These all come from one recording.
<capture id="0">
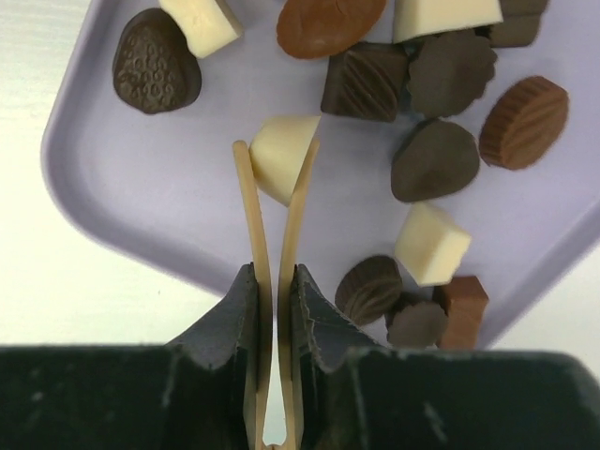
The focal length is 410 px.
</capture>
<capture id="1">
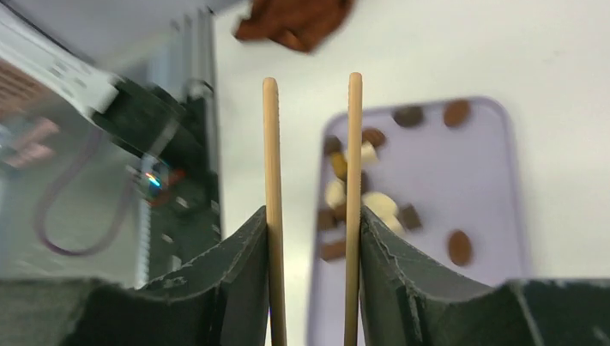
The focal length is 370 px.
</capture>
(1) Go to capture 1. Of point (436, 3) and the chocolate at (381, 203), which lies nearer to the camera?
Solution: The chocolate at (381, 203) is closest.
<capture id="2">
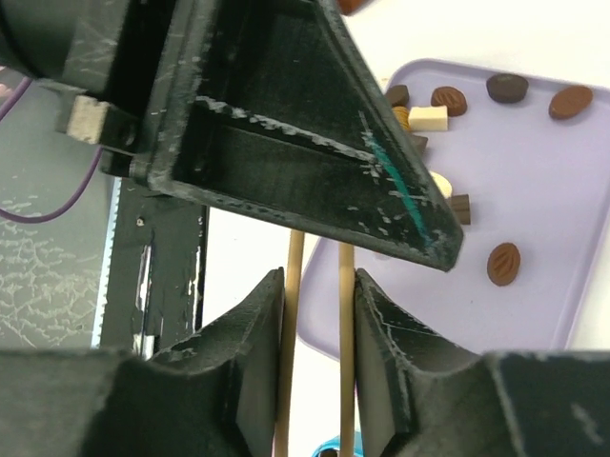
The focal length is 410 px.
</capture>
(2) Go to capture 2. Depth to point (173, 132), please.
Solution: The depth is 3.9 inches.
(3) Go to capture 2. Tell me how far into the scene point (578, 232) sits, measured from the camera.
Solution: Roughly 12.8 inches.
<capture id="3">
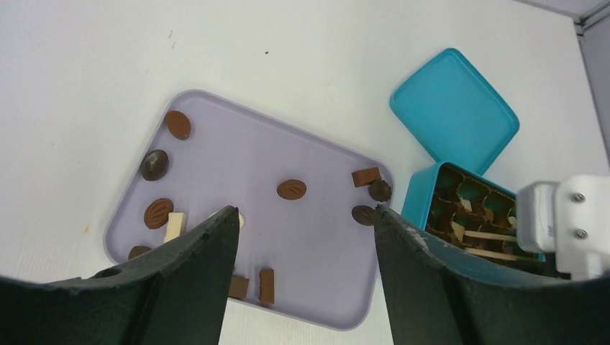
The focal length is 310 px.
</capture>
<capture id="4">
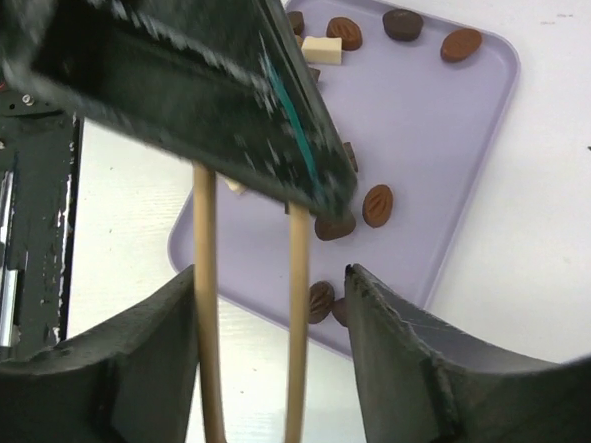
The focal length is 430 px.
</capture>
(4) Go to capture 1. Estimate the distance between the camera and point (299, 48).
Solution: Roughly 22.2 inches from the viewpoint.
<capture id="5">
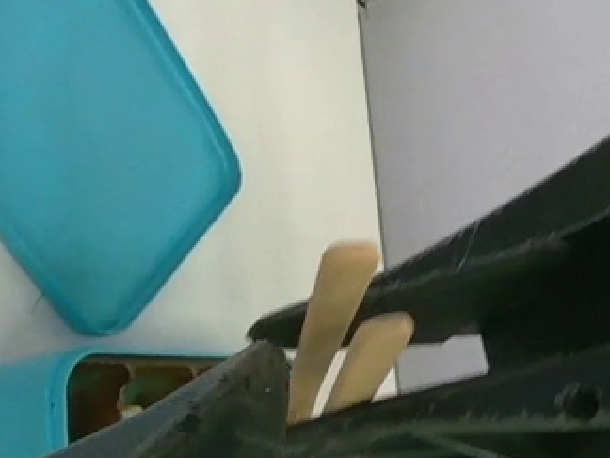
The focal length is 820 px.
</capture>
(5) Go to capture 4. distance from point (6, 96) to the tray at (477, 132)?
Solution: Close to 18.1 inches.
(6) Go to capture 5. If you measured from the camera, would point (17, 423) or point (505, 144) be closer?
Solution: Pretty sure it's point (17, 423).
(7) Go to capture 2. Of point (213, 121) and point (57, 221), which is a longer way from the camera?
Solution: The more distant is point (57, 221).
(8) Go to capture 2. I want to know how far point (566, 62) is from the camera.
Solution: 14.7 inches, roughly.
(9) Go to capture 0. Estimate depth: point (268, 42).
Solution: The camera is 5.7 inches from point (268, 42).
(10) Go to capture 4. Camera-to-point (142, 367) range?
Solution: Point (142, 367) sits about 3.2 inches away.
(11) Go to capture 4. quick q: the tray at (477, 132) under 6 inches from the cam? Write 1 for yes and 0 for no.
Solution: 0
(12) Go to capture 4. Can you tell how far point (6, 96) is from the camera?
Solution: Roughly 16.9 inches from the viewpoint.
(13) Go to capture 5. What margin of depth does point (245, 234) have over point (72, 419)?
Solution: About 7.6 inches further away.
